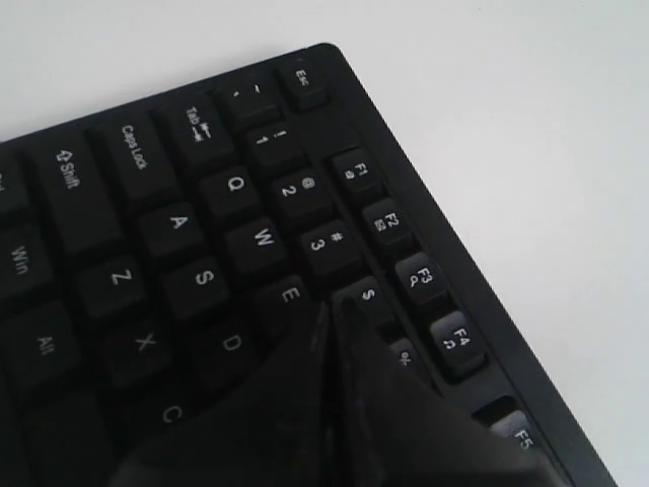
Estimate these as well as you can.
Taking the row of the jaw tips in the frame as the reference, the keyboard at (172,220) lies above it.
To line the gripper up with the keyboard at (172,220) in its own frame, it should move 43 mm left and 25 mm up.
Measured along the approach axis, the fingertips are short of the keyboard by 31 mm.
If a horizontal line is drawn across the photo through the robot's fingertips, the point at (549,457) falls below it.
